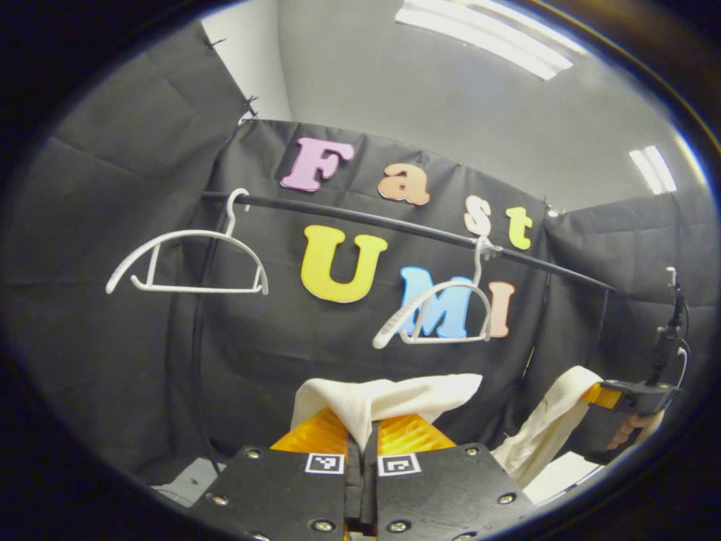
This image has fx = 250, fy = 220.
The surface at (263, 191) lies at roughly ninety-eight centimetres from the camera.
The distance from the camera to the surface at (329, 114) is two hundred twenty-three centimetres.
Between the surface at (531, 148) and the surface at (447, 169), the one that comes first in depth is the surface at (447, 169).
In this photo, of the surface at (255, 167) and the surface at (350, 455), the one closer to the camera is the surface at (350, 455).
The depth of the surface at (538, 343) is one hundred centimetres.
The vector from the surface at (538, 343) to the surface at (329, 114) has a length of three hundred eleven centimetres.
